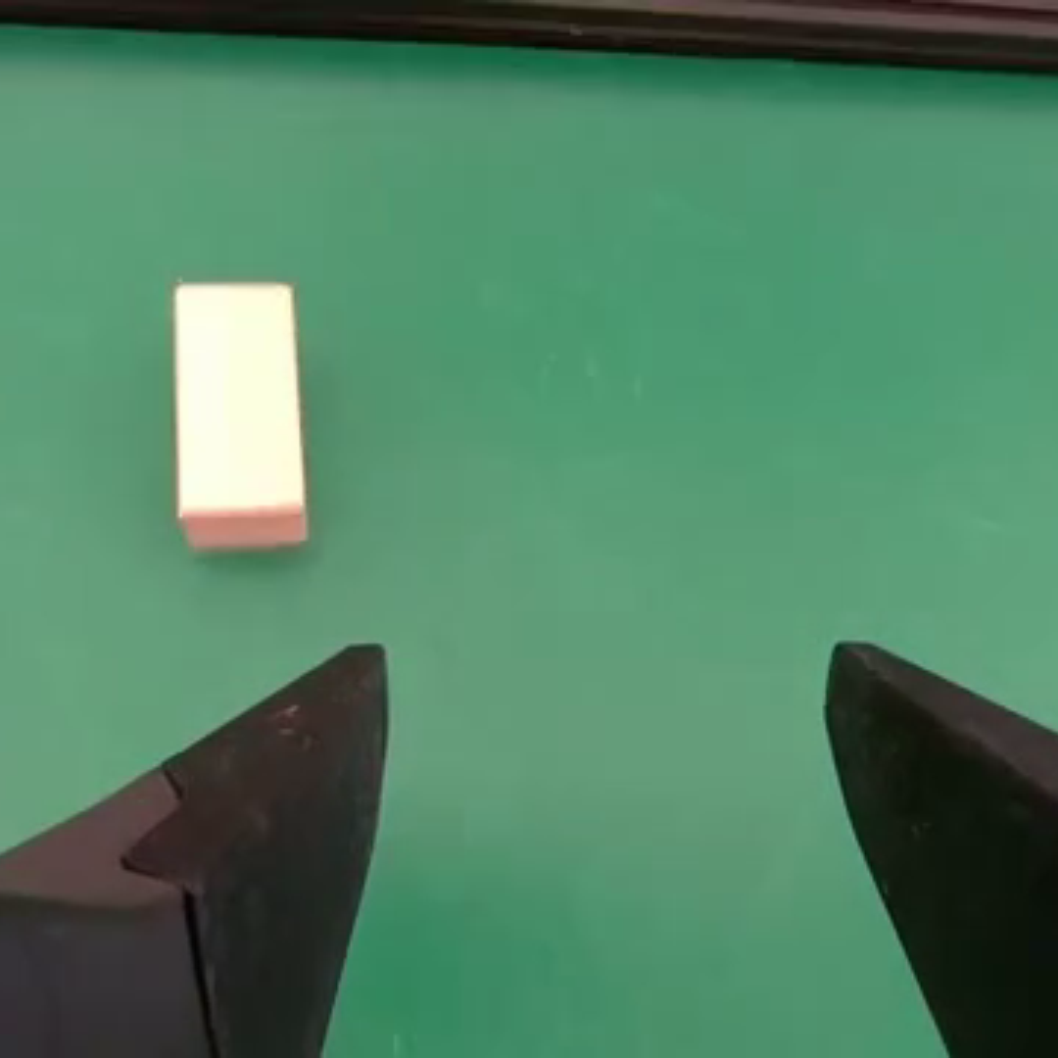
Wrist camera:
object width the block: 2.8 cm.
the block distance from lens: 23.4 cm.
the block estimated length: 6.6 cm.
